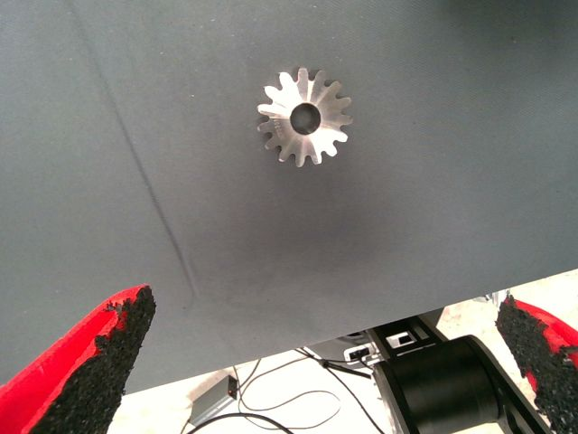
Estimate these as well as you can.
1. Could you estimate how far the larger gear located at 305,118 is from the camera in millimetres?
~192 mm
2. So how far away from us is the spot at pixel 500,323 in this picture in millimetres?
~97 mm
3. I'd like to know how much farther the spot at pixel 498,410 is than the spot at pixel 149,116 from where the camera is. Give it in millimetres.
~308 mm
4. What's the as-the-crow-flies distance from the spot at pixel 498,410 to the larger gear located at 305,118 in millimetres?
~553 mm
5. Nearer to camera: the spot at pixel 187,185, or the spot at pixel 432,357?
the spot at pixel 187,185
